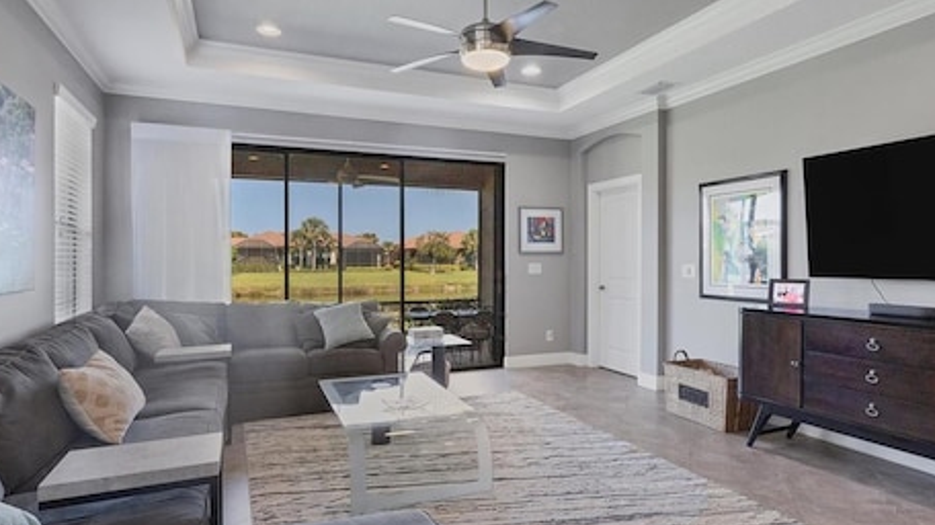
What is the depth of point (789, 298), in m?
3.786
